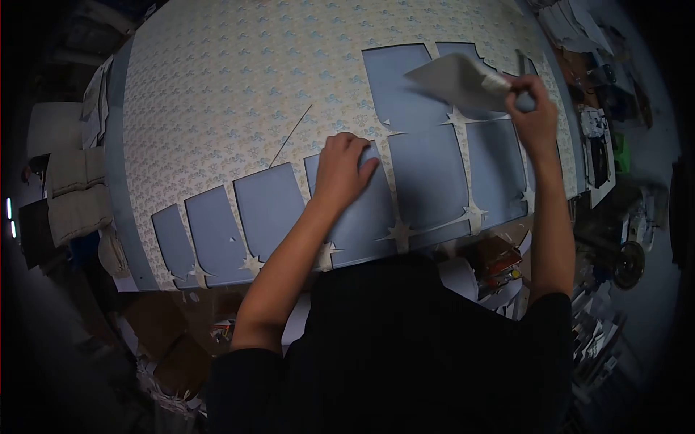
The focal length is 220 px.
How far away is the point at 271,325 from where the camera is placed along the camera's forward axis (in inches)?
12.19

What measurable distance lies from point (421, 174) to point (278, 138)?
319 millimetres

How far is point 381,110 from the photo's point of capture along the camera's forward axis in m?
0.436

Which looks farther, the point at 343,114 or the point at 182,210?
the point at 182,210

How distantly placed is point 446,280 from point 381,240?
2.465 feet

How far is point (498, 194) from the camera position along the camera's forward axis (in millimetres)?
462

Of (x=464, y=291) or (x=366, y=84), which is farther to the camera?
(x=464, y=291)

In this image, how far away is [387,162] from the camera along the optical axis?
1.495ft

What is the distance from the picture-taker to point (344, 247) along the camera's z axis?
19.89 inches

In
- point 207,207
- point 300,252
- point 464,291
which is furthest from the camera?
point 464,291

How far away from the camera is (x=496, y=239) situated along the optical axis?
123.0 cm

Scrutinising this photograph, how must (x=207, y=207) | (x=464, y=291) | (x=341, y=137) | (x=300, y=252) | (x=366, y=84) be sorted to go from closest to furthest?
(x=300, y=252)
(x=341, y=137)
(x=366, y=84)
(x=207, y=207)
(x=464, y=291)

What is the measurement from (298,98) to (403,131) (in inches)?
9.40

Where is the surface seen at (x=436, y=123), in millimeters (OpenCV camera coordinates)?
(197, -203, 440)

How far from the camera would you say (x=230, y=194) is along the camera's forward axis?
1.577ft

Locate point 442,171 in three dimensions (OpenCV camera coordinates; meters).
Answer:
(0.210, -0.094, 0.458)

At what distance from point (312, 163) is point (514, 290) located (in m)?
1.717

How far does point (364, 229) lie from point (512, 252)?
1.210m

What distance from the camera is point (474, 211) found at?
463mm

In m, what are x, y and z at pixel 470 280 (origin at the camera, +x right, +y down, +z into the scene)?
(0.680, 0.365, 1.057)

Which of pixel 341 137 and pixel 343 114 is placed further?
pixel 343 114

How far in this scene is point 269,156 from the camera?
457mm

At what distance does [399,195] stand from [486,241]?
1166 mm
